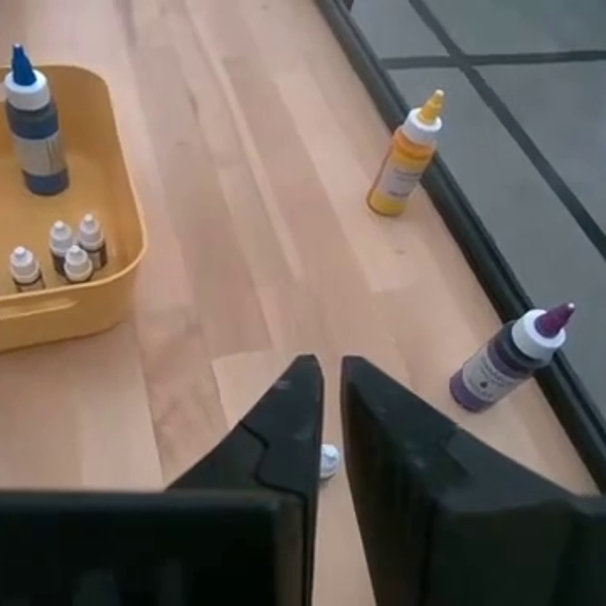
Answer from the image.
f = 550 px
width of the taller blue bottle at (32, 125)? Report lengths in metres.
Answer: 0.033 metres
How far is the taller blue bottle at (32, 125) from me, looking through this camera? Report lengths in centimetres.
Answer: 38.1 centimetres
